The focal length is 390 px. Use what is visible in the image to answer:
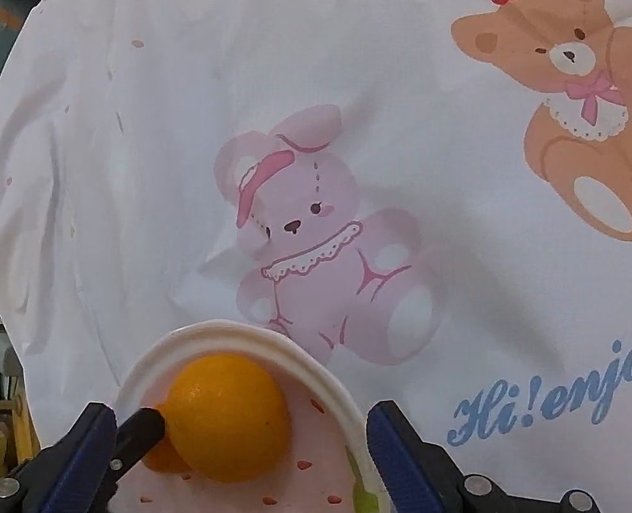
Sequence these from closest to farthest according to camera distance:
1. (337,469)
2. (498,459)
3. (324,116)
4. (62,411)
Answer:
(498,459)
(337,469)
(324,116)
(62,411)

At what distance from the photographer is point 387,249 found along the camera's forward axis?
0.559ft

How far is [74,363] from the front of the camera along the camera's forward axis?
0.26 meters

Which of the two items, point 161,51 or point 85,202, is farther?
point 85,202

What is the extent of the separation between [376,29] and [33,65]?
446 millimetres

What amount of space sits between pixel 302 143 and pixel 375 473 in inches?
6.42

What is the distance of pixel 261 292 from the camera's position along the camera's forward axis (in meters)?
0.20

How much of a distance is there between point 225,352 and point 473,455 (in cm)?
12.9

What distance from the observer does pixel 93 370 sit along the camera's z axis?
252mm

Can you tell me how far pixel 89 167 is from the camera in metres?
0.31

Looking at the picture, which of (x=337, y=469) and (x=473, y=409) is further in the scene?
(x=337, y=469)

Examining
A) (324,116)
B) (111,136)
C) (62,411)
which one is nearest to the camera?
(324,116)

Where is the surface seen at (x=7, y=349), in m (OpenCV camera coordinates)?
(-1.414, 0.402, 1.366)

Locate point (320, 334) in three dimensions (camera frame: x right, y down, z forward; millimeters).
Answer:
(2, 36, 180)

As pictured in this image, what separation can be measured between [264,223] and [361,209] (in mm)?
57

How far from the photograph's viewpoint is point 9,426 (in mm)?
1328

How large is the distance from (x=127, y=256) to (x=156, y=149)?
0.260 feet

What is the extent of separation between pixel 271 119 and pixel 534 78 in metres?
0.15

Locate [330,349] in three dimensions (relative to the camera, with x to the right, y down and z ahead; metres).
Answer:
(0.007, 0.042, 0.176)

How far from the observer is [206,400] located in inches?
6.10

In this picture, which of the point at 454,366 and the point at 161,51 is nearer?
the point at 454,366

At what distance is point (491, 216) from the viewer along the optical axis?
0.14 m

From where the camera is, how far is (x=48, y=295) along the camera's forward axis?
297 millimetres
